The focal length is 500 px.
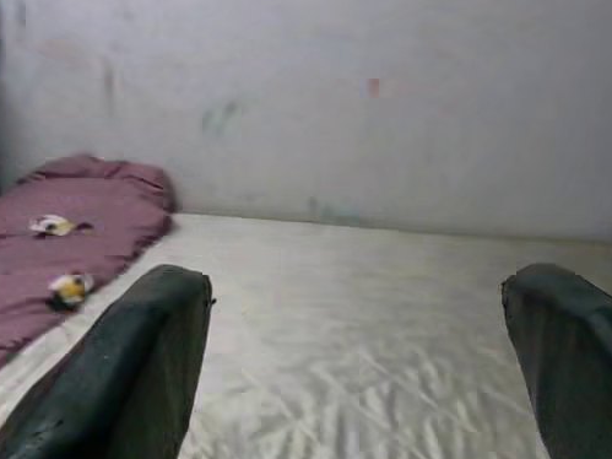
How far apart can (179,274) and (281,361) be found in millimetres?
737

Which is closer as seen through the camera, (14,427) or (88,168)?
(14,427)

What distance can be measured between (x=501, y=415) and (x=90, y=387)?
74.9 centimetres

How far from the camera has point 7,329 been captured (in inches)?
33.09

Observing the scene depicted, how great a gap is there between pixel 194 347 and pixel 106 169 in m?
1.404

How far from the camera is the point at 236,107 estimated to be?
4.382 feet

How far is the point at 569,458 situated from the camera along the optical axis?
0.077 meters

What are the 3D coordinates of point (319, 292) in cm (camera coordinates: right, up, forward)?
(2.8, -13.0, 101.5)

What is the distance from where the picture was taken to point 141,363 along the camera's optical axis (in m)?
0.066

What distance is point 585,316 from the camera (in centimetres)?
7.4

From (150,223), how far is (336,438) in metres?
0.777

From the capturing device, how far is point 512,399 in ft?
2.391

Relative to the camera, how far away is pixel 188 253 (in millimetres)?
1178

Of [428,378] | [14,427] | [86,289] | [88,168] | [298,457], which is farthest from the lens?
[88,168]

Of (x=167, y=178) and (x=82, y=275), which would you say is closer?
(x=82, y=275)

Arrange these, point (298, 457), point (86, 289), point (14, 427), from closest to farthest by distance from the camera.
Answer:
point (14, 427) → point (298, 457) → point (86, 289)

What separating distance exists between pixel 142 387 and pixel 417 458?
2.106ft

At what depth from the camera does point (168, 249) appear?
46.81 inches

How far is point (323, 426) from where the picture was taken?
2.200 ft

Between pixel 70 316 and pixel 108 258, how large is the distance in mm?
191

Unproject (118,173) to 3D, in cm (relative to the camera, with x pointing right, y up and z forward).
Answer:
(-50.6, 14.9, 137.2)

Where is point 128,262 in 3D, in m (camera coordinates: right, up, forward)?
(-0.391, -0.073, 1.110)

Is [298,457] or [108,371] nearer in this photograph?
[108,371]
